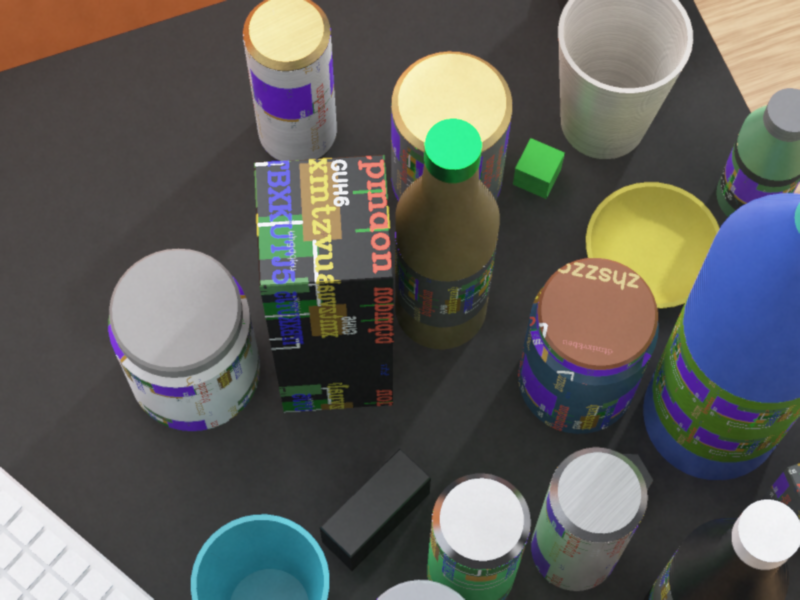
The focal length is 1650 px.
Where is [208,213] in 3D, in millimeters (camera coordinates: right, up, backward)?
(-128, 58, -1098)

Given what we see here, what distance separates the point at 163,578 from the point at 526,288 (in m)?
0.298

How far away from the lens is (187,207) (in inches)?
43.29

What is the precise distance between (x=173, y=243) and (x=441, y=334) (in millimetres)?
193

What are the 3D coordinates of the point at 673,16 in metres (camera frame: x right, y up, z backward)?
(0.172, 0.178, -1.035)

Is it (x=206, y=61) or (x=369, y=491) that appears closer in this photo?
(x=369, y=491)

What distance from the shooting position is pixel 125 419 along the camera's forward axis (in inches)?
41.11

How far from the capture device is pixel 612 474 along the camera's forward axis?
2.933 ft

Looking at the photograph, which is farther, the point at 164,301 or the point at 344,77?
the point at 344,77

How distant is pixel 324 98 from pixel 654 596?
1.211 feet

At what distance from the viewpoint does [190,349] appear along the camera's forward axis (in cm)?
94.4

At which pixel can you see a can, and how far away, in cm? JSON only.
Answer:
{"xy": [291, 78], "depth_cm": 99.9}

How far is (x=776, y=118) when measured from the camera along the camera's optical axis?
39.06 inches

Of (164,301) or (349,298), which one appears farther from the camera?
(164,301)

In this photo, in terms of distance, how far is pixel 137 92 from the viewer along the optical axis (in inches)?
44.55

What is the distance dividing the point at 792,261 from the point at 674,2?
296 mm

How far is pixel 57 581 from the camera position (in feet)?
3.243

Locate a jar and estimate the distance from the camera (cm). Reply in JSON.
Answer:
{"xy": [184, 339], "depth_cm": 94.6}

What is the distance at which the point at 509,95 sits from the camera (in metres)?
1.011
